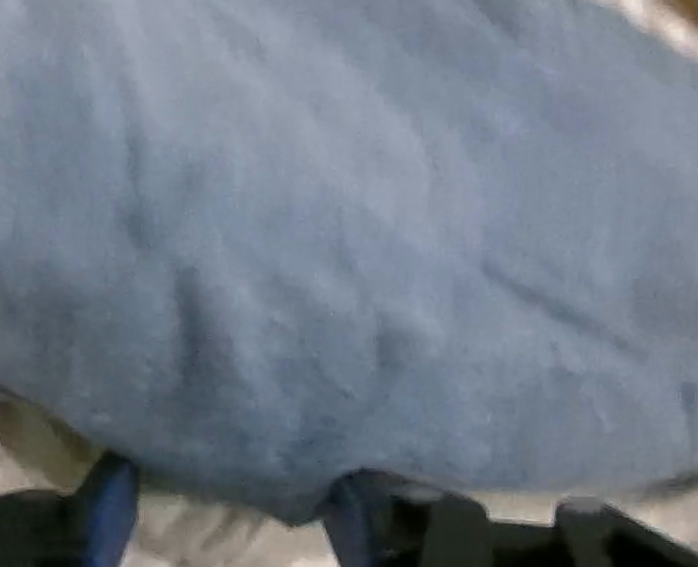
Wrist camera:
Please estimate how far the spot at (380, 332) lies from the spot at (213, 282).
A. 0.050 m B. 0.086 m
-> A
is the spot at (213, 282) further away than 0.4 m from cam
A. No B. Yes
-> A
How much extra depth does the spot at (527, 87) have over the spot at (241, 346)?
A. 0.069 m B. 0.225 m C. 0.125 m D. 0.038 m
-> C
